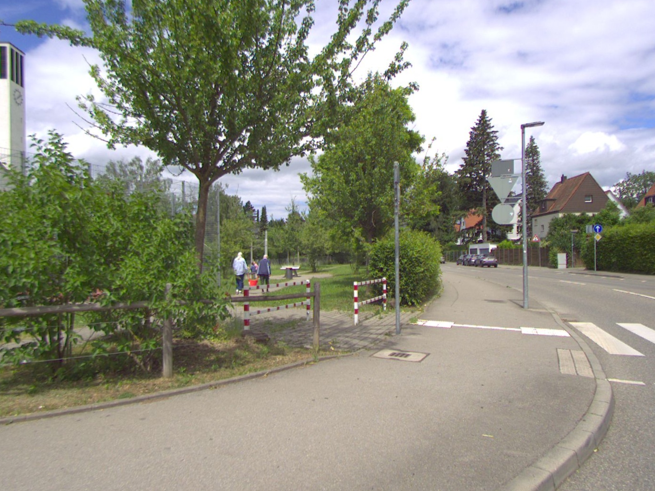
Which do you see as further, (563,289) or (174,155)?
(563,289)

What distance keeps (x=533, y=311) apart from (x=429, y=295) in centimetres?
385

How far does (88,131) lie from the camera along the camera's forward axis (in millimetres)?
6755

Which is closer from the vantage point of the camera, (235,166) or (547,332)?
(235,166)

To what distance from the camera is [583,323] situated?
10.9 m

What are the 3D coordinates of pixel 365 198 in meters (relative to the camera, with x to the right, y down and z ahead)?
(1.13, -1.37, 14.16)

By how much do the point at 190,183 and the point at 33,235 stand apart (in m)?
18.9

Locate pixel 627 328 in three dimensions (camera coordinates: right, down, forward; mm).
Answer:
(6376, 1703, 10240)

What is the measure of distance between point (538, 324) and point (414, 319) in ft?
8.92

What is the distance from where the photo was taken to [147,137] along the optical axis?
23.6 feet

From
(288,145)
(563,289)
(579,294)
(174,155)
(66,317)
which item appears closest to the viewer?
(66,317)

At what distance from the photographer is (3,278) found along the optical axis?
429 centimetres

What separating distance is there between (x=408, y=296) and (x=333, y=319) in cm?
344

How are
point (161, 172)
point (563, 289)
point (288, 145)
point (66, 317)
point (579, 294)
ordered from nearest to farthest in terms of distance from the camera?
point (66, 317) < point (288, 145) < point (161, 172) < point (579, 294) < point (563, 289)

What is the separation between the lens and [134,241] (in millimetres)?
5275

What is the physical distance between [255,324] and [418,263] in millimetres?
5741

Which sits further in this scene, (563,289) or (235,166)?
(563,289)

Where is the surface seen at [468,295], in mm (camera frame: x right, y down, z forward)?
(4856, 1666, 16449)

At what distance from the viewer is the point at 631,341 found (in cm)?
880

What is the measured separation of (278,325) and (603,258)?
115 ft

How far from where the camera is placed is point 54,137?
4.98 metres

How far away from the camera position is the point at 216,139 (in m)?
6.65

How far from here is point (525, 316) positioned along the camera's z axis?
12.0 meters
